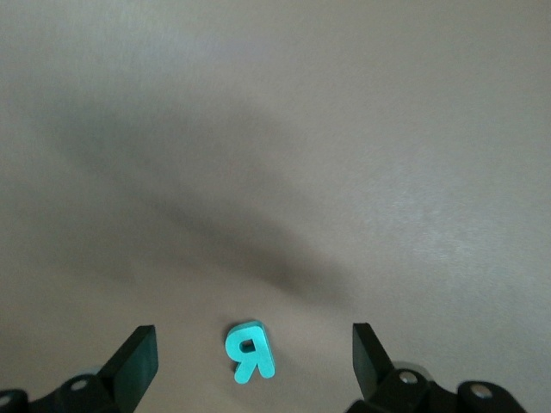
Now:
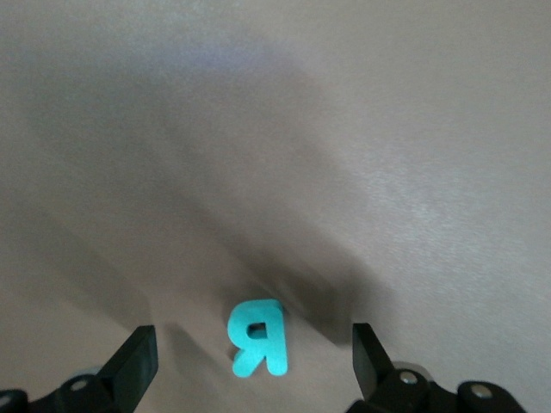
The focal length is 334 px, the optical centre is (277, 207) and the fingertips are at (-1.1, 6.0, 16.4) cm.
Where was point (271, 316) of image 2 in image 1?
[257, 333]
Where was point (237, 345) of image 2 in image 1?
[234, 359]
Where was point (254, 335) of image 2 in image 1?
[246, 350]
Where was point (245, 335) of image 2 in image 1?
[239, 350]
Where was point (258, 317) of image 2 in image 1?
[248, 335]
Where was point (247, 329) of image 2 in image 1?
[240, 345]
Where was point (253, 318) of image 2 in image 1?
[244, 336]
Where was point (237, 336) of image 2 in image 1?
[233, 353]
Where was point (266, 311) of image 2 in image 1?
[253, 330]
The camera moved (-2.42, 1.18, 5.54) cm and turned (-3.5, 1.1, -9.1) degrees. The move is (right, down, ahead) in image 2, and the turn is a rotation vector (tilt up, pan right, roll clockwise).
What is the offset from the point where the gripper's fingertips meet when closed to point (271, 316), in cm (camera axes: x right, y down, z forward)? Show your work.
Match in image 1: (257, 333)
Lens distortion: small
Without the rotation = (257, 333) rotated by (3.5, -1.1, 9.1) degrees = (233, 305)
Parallax in x = 233 - 271 = -38 px
Pixels from centre = 233 - 277 = -44 px
Depth = (focal length * move right - pixels from centre * move ahead) / parallax = (334 * (-2.42) - (-44) * 5.54) / (-38) = (-808.28 - (-243.76)) / (-38) = -564.52 / (-38) = 14.9 cm
Right of the camera = (x - centre x) * depth / focal length = (271 - 277) * 14.9 / 334 = -0.3 cm
Down from the camera = (y - centre y) * depth / focal length = (316 - 207) * 14.9 / 334 = 4.9 cm
Offset = (right, down, depth) - fingertips = (-0.3, 4.9, 14.9) - (-1.1, 6.0, 16.4) = (0.8, -1.1, -1.5) cm
Between the fingers? maybe
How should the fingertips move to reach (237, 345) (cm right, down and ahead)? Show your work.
Match in image 1: (234, 359)
Lens distortion: small
Without the rotation = (234, 359) rotated by (3.5, -1.1, 9.1) degrees = (207, 327)
Parallax in x = 207 - 237 = -30 px
Pixels from centre = 207 - 277 = -70 px
Depth = (focal length * move right - pixels from centre * move ahead) / parallax = (334 * (-2.42) - (-70) * 5.54) / (-30) = (-808.28 - (-387.8)) / (-30) = -420.48 / (-30) = 14.0 cm
Right of the camera = (x - centre x) * depth / focal length = (237 - 277) * 14.0 / 334 = -1.7 cm
Down from the camera = (y - centre y) * depth / focal length = (345 - 207) * 14.0 / 334 = 5.8 cm
Offset = (right, down, depth) - fingertips = (-1.7, 5.8, 14.0) - (-1.1, 6.0, 16.4) = (-0.6, -0.2, -2.4) cm
Between the fingers? yes
